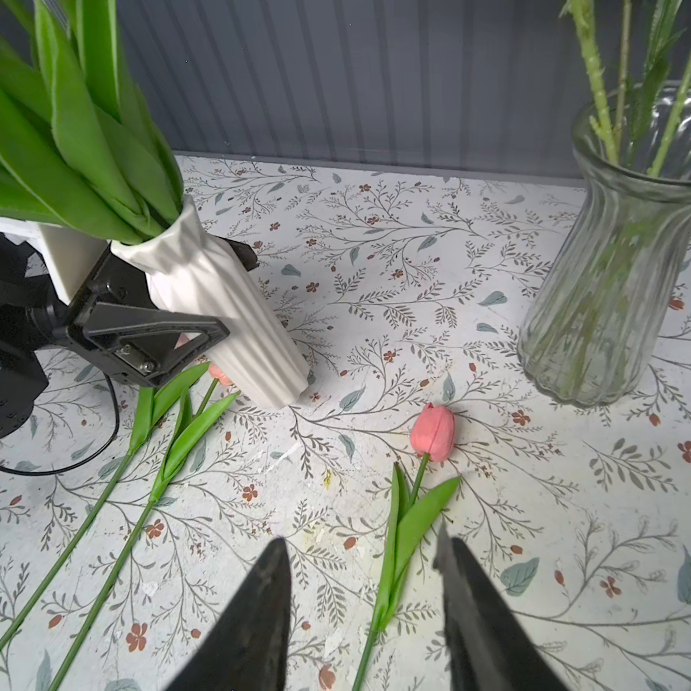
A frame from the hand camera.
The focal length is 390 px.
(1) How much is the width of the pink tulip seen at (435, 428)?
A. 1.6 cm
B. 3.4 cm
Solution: B
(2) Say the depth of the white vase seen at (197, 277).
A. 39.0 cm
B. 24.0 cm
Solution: B
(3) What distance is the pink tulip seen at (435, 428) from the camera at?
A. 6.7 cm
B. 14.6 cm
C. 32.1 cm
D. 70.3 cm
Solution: C
